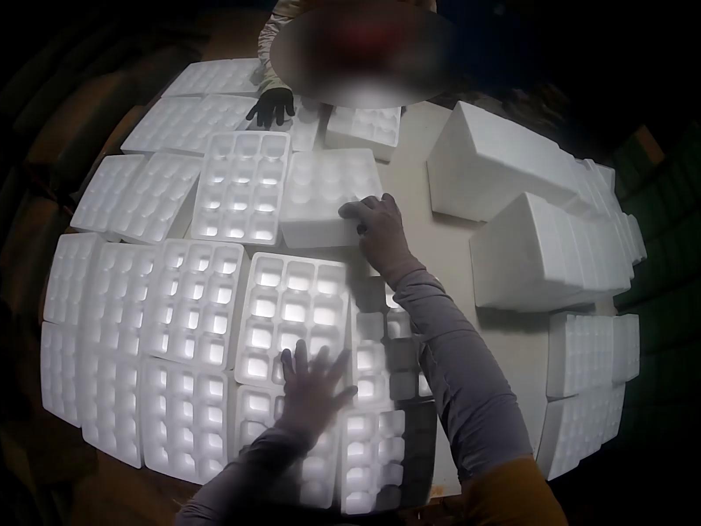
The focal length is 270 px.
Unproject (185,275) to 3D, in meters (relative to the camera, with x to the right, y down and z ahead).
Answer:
(-0.313, 0.023, 0.442)

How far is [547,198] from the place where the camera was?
45.3 cm

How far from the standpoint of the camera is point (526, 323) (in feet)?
2.017

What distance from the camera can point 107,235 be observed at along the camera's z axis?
429 mm

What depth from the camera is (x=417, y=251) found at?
64.5 cm

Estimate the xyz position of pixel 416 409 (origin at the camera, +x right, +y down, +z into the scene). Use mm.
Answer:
(126, 266, 429)

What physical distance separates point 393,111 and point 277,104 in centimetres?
32.3

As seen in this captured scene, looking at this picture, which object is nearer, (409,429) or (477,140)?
(409,429)

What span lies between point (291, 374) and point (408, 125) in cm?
79.3

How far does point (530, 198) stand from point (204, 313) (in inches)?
26.06

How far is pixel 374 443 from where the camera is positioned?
1.318 feet

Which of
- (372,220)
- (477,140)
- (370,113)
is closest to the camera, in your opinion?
(372,220)

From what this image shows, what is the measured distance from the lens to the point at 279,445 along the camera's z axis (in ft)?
0.957

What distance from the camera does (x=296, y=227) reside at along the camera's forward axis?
457 millimetres

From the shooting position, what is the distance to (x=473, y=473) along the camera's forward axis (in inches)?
7.54

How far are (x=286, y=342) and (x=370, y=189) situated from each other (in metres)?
0.331

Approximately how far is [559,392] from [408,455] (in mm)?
479

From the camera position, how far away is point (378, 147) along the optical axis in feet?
2.129

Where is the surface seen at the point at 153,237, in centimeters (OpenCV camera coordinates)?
(-40.9, -5.8, 44.9)

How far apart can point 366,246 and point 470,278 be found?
37.5cm

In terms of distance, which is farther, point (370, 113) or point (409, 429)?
point (370, 113)

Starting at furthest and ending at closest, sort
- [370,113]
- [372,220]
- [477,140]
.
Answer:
[370,113]
[477,140]
[372,220]
